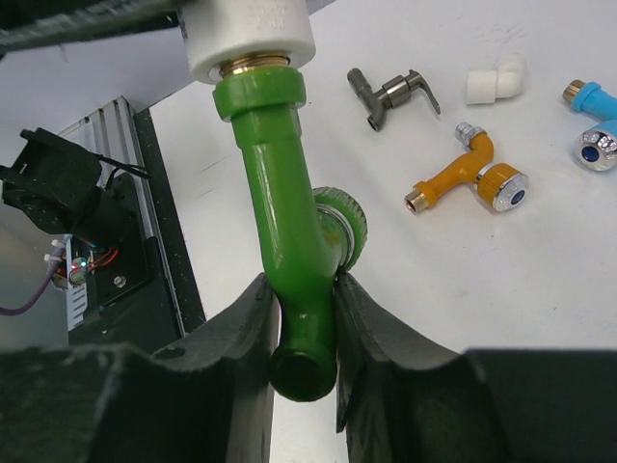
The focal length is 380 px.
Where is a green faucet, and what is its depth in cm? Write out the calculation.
Pixel: (311, 231)
Opposite edges: (271, 66), (334, 382)
Apparent span = √((334 − 271)² + (382 − 66)²) = 322 px
True span ≈ 9.2 cm
Distance = focal length × true span ÷ apparent span = 380 × 9.2 ÷ 322 = 10.9 cm
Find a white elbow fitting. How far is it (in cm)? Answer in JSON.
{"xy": [504, 81], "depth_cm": 38.3}
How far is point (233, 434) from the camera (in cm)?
6.5
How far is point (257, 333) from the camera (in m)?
0.088
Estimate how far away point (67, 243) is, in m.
0.500
